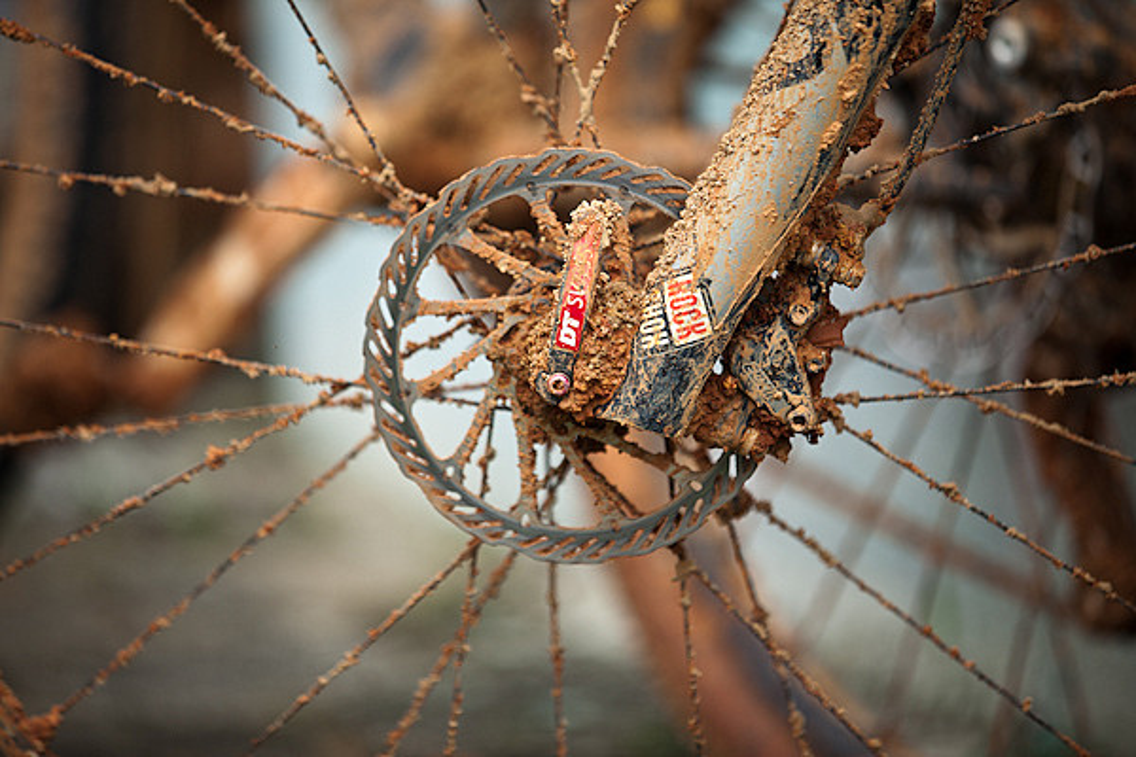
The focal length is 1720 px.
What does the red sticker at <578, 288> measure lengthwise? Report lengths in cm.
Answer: About 5.1 centimeters.
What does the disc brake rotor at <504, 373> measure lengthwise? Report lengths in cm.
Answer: About 16.7 centimeters.
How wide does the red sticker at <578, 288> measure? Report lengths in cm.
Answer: Just about 1.0 centimeters.
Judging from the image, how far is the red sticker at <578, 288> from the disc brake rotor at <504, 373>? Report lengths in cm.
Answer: They're about 5.4 centimeters apart.
